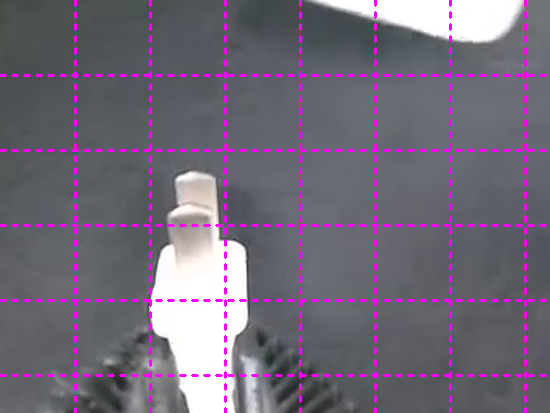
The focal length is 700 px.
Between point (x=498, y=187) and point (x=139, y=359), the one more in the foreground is point (x=139, y=359).
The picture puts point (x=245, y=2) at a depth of 11.8 centimetres.
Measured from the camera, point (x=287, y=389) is 10.9 centimetres away.
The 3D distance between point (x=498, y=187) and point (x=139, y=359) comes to 7.3 centimetres.
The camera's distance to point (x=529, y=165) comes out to 13.1 centimetres.
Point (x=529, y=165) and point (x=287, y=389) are 6.1 centimetres apart.
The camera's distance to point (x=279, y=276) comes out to 14.0 centimetres.
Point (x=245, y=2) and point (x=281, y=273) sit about 5.2 centimetres from each other.
